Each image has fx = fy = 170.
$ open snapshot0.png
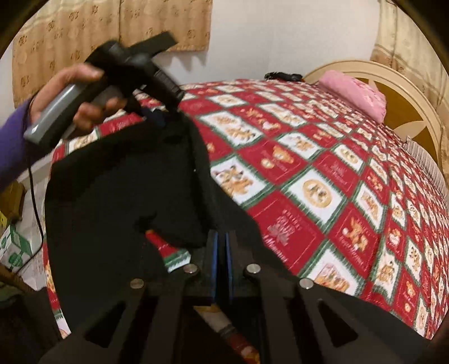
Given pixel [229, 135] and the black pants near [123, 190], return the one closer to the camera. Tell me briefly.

Closer: the black pants near [123, 190]

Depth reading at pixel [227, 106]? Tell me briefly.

354 mm from the camera.

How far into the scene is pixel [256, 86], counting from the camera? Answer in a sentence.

The camera is 541 mm from pixel [256, 86].

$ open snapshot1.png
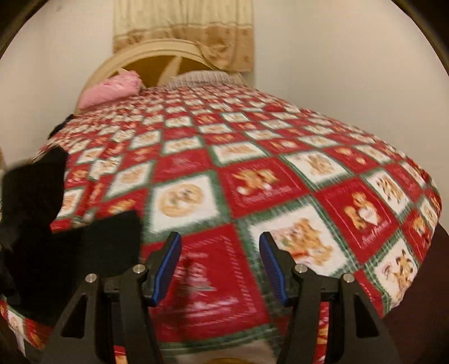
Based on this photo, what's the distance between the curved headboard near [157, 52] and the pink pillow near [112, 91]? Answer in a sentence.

The distance is about 628 mm.

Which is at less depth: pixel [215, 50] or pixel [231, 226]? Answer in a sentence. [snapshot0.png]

Pixel [231, 226] is nearer.

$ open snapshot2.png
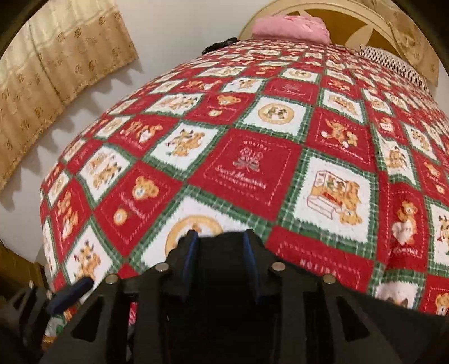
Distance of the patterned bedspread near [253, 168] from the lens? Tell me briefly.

162 mm from the camera.

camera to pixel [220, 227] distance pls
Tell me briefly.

Roughly 135 mm from the viewpoint.

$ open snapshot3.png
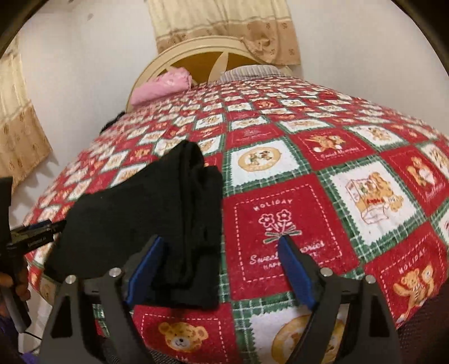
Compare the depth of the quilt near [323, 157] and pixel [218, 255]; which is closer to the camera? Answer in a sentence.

Pixel [218, 255] is closer.

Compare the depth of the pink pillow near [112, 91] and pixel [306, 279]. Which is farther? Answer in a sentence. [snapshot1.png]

That's the pink pillow near [112, 91].

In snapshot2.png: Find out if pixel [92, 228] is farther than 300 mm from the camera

No

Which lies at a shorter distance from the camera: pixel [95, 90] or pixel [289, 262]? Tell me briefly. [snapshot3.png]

Looks like pixel [289, 262].

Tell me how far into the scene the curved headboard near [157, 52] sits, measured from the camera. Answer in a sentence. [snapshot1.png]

The curved headboard near [157, 52] sits about 1187 mm away.

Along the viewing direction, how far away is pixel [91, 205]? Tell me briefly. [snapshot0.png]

Roughly 160 mm.

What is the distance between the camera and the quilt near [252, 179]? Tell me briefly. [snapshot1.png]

About 202 mm from the camera.

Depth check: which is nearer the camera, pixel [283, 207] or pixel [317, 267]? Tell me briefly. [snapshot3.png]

Pixel [317, 267], I think.

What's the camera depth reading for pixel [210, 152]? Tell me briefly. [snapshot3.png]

Estimated at 255 mm.

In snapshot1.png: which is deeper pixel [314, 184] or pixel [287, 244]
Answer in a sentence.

Pixel [314, 184] is the more distant one.

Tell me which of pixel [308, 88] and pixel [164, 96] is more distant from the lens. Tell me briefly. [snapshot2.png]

Farther: pixel [164, 96]

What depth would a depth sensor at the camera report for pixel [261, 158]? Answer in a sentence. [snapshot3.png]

That's 190 mm.

